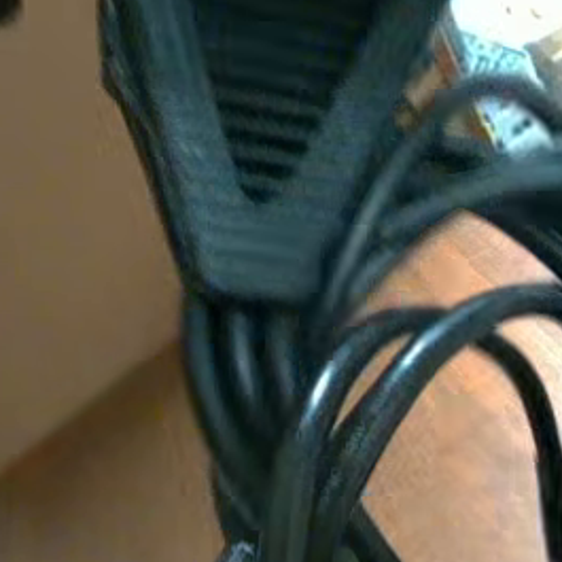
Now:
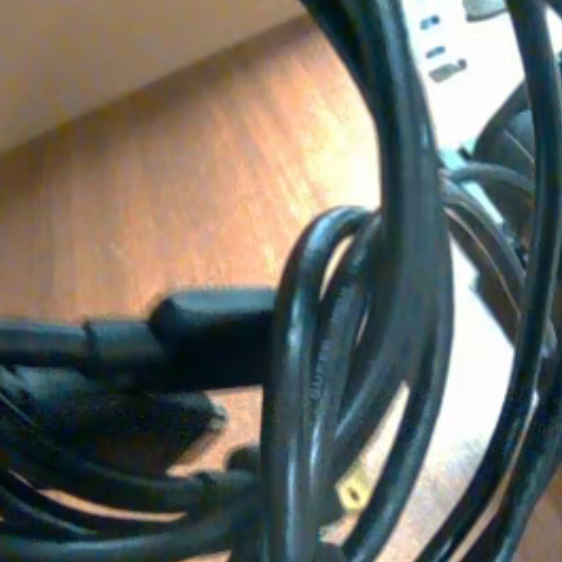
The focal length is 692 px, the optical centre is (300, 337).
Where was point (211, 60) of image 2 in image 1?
hidden
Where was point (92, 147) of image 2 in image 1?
hidden
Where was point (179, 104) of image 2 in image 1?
hidden
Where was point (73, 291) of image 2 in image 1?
hidden
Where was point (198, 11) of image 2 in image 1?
hidden
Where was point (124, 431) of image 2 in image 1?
moved
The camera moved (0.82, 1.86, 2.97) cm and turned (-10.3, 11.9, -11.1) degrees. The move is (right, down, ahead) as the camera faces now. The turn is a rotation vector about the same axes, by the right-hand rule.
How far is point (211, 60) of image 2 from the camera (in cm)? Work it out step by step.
Same point in image 1: hidden, so can't triangulate
Depth by eye ≈ 78.1 cm
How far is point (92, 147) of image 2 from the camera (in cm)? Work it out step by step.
Same point in image 1: hidden, so can't triangulate
Depth by eye ≈ 74.3 cm
